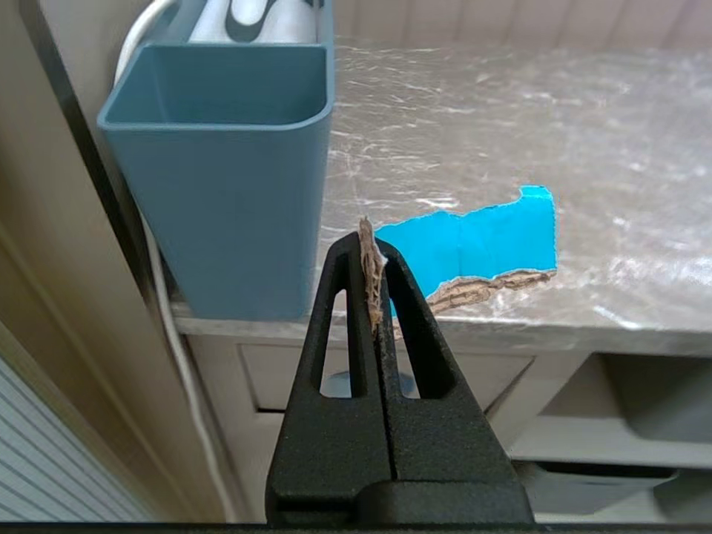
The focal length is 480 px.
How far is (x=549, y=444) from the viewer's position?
748 millimetres

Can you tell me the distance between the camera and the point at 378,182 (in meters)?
0.478

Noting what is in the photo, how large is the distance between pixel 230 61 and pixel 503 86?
1.462ft

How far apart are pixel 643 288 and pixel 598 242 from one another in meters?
0.055

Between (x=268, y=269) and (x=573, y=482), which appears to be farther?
(x=573, y=482)

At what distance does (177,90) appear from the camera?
28.5cm

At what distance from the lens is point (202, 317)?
13.64 inches

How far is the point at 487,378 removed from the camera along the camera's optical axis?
53.2 cm

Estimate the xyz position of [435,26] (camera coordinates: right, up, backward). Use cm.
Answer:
(11.0, 34.1, -69.5)

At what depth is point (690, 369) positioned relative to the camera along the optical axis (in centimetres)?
63.7

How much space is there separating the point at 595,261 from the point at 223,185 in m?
0.332

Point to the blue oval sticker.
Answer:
(337, 385)

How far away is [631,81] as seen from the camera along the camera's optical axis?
656mm

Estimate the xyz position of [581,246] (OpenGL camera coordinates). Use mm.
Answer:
(198, 18, -441)

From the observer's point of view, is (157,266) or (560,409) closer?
(157,266)

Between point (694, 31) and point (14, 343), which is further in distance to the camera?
point (694, 31)

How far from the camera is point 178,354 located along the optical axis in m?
0.377

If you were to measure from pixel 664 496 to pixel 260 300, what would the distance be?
1073 mm
